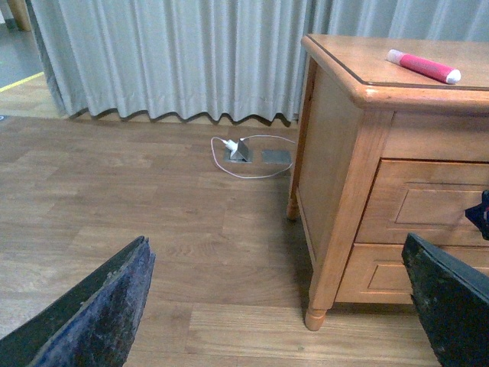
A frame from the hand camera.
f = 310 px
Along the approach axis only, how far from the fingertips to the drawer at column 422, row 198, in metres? about 0.292 metres
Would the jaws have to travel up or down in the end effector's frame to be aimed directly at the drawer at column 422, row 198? down
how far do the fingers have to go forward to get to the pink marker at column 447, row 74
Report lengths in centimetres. about 28.2 centimetres
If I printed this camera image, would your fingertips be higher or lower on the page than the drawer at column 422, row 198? lower
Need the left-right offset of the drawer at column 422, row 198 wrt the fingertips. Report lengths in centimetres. 24.8 centimetres right
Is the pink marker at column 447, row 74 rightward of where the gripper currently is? yes
